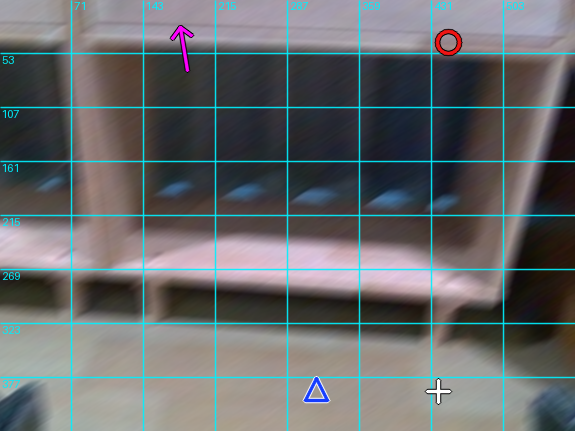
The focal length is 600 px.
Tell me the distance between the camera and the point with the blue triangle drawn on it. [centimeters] 89
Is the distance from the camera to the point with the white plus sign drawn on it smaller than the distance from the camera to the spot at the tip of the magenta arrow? No.
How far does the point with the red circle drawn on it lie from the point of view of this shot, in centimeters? 75
